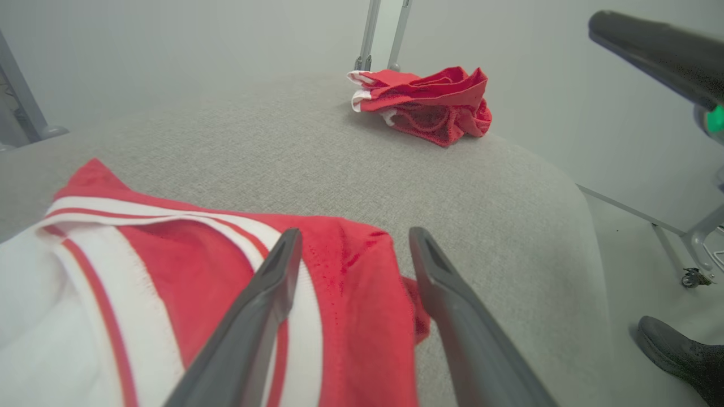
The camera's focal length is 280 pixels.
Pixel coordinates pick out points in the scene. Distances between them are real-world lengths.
Measure pixel (432, 351) to pixel (300, 165), straight line. Reply in plain English.
About 18.6 cm apart.
Measure pixel (319, 113) to pixel (537, 116), straight line. Reply in plain English.
About 81.5 cm apart.
Measure pixel (349, 210) to pixel (149, 141), straight line. Reply in plain English.
About 19.4 cm apart.
What's the distance from my viewpoint to pixel (444, 211)? Reply in plain English.
25.0 cm.
How much distance separates the camera from pixel (149, 141)? Reply in plain English.
Around 24.5 cm.
Which one's further back, pixel (432, 351) or pixel (319, 113)? Reply in plain English.
That's pixel (319, 113).
Give me the range from the camera to pixel (537, 116). Reply in plain English.
Its depth is about 87.0 cm.
How far back from the lens is pixel (349, 210)? Reply in plain English.
Approximately 22.4 cm.
